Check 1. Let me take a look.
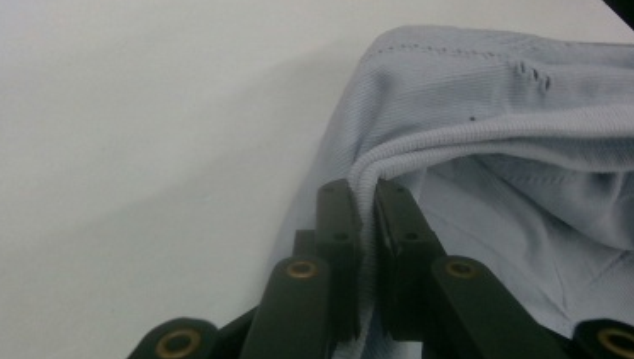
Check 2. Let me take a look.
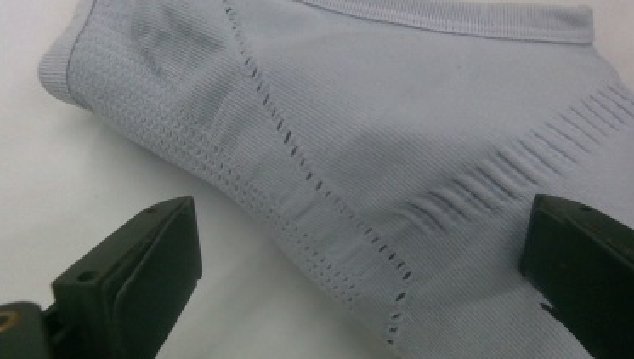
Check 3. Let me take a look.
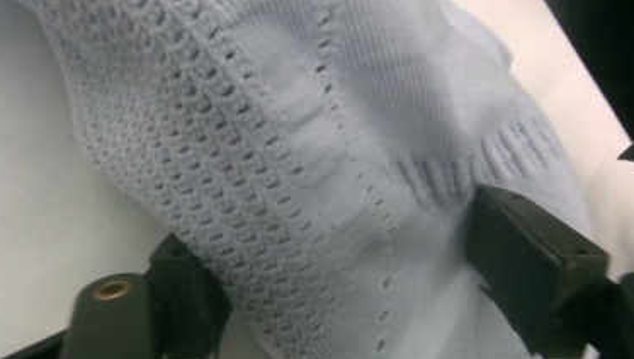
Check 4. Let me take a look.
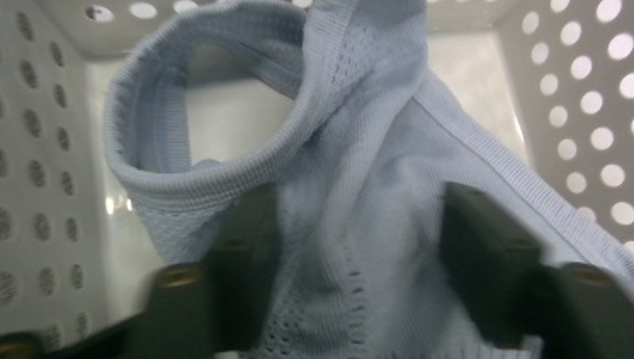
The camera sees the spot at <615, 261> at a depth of 4 in.
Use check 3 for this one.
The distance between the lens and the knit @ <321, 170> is 3 in.
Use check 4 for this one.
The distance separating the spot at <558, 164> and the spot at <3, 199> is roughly 8 in.
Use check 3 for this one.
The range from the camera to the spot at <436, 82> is 3 in.
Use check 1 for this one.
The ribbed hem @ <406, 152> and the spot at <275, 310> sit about 3 in from each other.
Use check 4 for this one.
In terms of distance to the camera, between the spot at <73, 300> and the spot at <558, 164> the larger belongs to the spot at <558, 164>.
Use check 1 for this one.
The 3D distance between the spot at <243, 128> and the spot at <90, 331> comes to 4 in.
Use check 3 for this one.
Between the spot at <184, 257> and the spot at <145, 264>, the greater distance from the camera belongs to the spot at <145, 264>.
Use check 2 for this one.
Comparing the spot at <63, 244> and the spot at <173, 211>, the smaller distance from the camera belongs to the spot at <173, 211>.
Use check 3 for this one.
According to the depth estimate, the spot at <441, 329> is 4 in from the camera.
